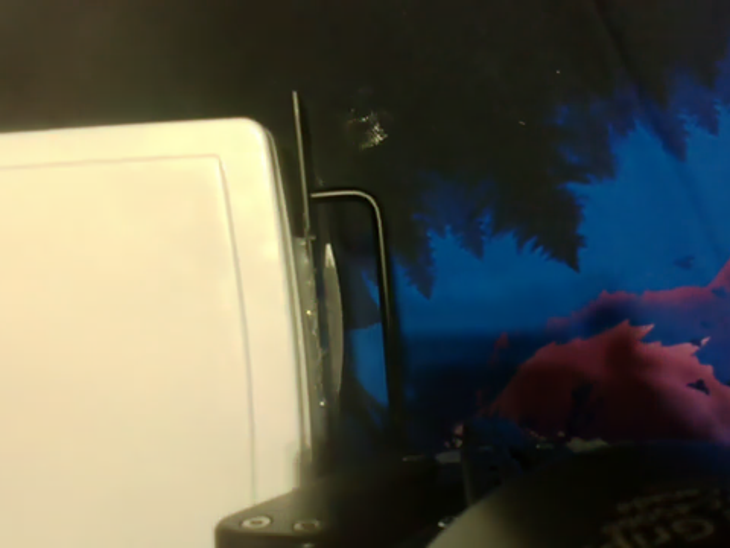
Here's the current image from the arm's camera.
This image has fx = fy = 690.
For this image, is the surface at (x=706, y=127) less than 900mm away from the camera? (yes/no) yes
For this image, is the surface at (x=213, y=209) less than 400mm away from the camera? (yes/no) yes
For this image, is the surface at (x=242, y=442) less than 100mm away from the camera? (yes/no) no
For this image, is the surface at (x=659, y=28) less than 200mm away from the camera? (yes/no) no
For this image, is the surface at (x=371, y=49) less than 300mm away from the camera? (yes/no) no
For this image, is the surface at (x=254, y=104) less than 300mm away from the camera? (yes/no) no
